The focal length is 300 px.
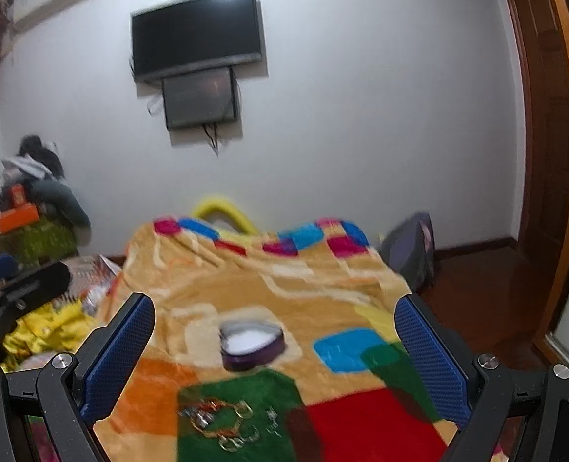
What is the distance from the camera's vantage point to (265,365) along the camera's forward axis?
391 millimetres

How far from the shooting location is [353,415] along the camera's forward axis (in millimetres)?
284

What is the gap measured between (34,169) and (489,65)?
2.92 meters

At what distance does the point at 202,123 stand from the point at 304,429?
1.47m

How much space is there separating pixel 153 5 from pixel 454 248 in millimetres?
2417

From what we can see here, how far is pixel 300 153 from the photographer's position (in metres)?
1.57

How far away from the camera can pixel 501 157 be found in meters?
1.58

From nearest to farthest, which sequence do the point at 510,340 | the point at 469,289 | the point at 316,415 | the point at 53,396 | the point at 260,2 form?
1. the point at 53,396
2. the point at 316,415
3. the point at 510,340
4. the point at 260,2
5. the point at 469,289

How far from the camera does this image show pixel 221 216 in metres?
1.65

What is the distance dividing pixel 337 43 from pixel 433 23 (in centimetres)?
64.7

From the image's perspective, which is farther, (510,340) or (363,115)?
(363,115)

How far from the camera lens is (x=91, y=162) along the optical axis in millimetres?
1545

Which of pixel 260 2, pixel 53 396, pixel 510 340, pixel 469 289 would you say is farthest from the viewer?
pixel 469 289

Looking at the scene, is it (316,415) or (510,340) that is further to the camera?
(510,340)

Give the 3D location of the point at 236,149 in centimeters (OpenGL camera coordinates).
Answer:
(-25.4, 43.3, -155.7)

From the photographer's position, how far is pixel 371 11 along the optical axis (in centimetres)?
130.3

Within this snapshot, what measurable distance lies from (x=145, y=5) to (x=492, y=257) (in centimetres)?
272.3

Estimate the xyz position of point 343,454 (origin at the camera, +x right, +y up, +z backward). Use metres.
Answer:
(0.061, -0.224, -0.236)

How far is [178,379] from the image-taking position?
1.175ft

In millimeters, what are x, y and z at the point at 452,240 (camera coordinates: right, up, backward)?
(1110, -77, -1770)

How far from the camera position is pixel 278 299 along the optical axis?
0.55m

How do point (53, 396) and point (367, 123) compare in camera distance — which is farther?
point (367, 123)

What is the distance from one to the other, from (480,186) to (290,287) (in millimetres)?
1697
